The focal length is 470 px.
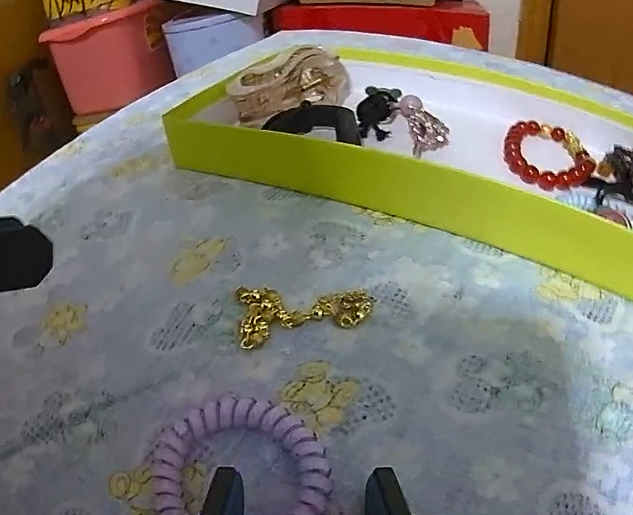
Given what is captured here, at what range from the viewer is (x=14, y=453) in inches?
5.10

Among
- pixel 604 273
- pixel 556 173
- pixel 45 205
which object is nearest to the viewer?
pixel 604 273

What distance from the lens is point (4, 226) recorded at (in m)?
0.119

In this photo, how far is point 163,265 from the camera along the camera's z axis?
199mm

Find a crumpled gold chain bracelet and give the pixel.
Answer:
[300,314]

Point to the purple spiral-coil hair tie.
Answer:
(243, 475)

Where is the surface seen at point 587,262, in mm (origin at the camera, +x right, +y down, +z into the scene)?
(110, -3, 171)

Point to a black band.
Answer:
(316,123)

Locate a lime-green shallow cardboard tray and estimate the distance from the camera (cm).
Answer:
(404, 184), 19.9 cm

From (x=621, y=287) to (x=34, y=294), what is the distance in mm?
261

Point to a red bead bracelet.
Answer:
[541, 154]

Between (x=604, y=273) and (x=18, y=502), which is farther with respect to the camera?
(x=604, y=273)

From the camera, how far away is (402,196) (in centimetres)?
20.4

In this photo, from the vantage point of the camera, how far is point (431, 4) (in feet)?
2.493

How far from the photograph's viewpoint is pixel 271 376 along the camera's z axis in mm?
149

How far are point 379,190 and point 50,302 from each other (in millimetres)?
156

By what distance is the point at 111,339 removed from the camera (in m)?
0.168

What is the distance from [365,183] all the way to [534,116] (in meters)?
0.158

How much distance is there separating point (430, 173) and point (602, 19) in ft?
3.076

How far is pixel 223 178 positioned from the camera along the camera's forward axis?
0.251 m

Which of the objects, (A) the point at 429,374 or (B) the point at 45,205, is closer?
(A) the point at 429,374

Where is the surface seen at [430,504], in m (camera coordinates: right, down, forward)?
(0.032, 0.066, 0.113)

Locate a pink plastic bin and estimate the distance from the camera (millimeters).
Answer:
(109, 50), 774 millimeters
